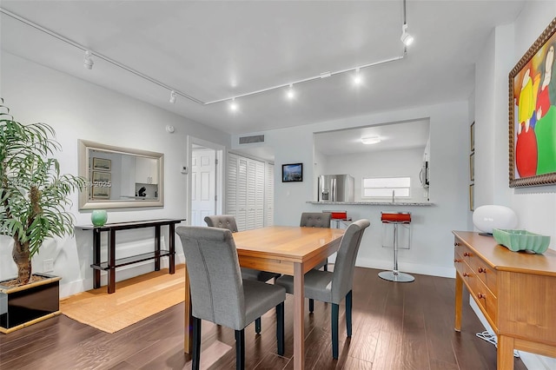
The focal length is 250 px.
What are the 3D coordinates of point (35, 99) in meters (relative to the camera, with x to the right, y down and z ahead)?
(-2.47, -0.87, 2.58)

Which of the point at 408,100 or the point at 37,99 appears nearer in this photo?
the point at 37,99

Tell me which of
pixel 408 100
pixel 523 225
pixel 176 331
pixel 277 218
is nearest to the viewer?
pixel 523 225

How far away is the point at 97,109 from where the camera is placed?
3.11 metres

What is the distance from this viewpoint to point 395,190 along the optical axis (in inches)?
284

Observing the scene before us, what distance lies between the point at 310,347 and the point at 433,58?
2.80 meters

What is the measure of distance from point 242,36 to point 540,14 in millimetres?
2017

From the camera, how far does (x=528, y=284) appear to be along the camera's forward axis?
1.00 metres

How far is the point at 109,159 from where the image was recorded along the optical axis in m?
3.26

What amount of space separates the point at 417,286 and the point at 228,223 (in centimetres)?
255

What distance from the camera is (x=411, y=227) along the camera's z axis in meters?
3.89

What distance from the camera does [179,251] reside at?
4.20 metres

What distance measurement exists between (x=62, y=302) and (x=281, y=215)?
3.31 m

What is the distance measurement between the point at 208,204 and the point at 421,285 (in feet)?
12.8

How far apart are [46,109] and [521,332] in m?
4.03

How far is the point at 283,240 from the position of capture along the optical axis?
6.86ft

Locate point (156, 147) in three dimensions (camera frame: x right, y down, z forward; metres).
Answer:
(-1.85, -0.58, 3.86)

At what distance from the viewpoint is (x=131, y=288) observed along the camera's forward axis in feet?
10.2

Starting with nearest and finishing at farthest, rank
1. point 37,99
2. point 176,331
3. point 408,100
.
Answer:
1. point 176,331
2. point 37,99
3. point 408,100

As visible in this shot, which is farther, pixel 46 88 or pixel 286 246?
pixel 46 88

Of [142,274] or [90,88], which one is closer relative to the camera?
[90,88]

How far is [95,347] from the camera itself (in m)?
1.89

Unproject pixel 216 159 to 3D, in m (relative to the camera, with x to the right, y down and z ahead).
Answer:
(-1.26, -0.53, 5.21)
